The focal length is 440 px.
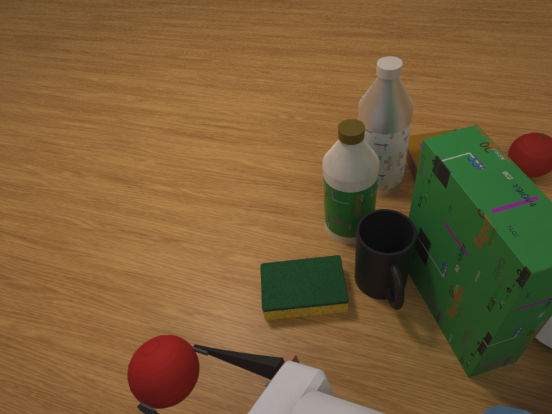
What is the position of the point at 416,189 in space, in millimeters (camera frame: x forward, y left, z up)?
(468, -149, 19)

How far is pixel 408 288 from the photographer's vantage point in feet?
1.803

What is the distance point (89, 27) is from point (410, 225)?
1.020 metres

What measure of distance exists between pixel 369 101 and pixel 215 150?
30.7cm

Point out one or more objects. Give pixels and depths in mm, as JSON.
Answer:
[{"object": "mug", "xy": [381, 265], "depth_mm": 489}, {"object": "box", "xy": [481, 248], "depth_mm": 374}, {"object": "bottle", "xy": [349, 181], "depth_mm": 512}, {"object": "sponge", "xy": [303, 288], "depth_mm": 535}]

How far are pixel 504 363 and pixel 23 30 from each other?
1.310m

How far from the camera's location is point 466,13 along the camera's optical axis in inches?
38.27

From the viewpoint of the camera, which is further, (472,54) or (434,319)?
(472,54)

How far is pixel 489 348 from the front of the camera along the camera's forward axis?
416mm

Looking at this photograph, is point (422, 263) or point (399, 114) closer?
point (422, 263)

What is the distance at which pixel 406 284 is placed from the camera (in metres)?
0.553

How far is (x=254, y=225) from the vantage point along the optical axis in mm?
644

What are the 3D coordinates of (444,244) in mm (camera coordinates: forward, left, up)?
(439, -168, -37)

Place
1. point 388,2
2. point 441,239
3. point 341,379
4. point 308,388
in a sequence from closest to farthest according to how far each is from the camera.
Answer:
point 308,388 < point 441,239 < point 341,379 < point 388,2

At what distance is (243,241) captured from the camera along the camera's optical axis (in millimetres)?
626

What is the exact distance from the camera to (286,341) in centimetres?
52.2

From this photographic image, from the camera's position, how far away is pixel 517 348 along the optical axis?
444mm

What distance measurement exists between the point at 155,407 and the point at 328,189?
304mm
